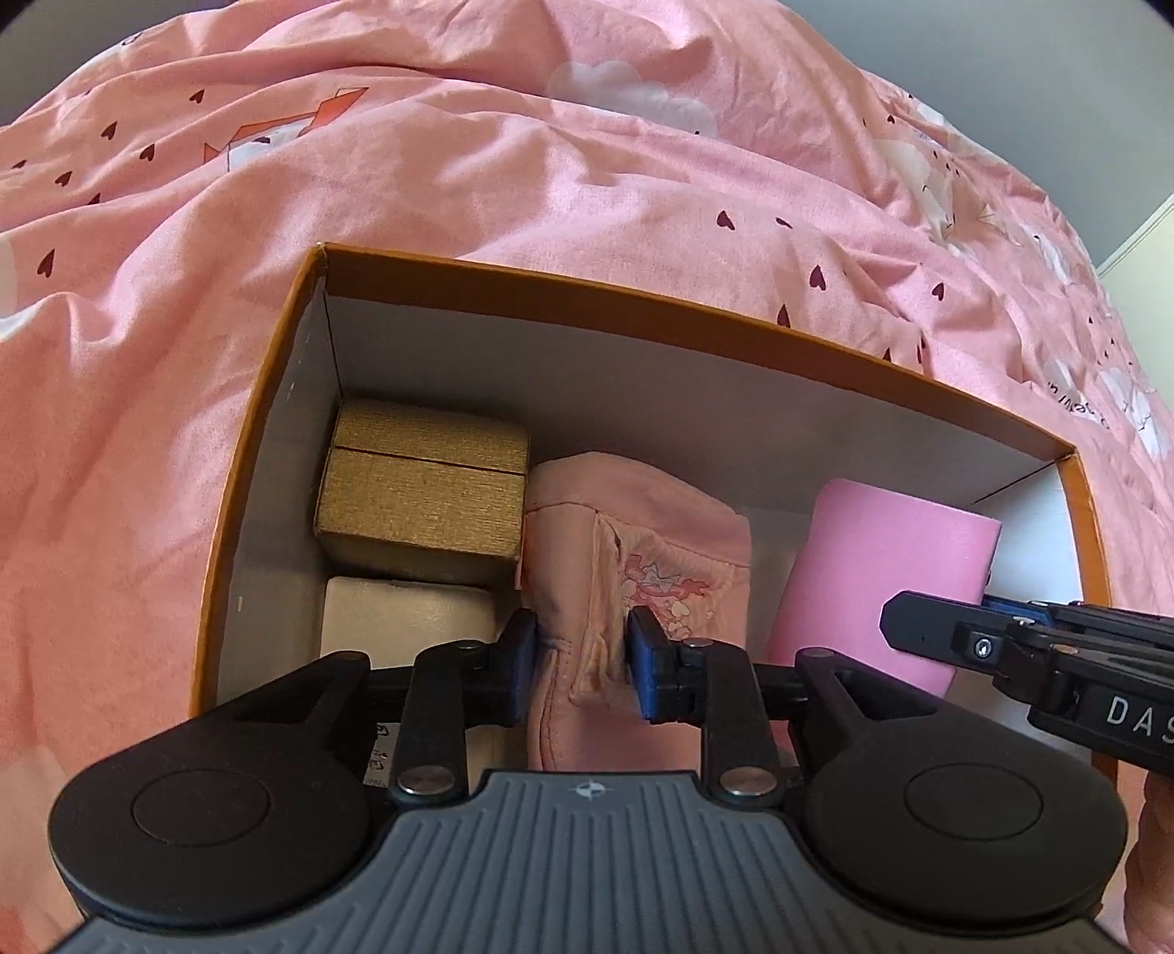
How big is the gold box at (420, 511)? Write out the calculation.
True size ≈ 5.1 cm
Edge pixels: (410, 579), (437, 410)
Size in the image = √((437 − 410)² + (579 − 410)²) = 171 px
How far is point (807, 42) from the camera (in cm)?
33.9
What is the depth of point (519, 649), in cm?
11.4
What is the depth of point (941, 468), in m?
0.200
